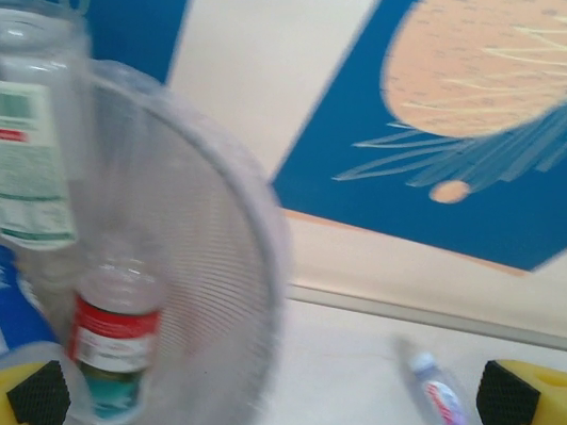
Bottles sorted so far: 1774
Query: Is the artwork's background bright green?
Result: No, it's blue.
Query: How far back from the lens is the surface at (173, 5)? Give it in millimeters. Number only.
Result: 298
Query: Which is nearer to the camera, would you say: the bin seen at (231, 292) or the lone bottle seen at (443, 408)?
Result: bin
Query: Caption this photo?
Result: Bottles in a mesh bin, one outside
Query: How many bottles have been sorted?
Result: So far, 1774 bottles have been sorted.
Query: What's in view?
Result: Mesh bin, bottles, wall art, gripper fingertips
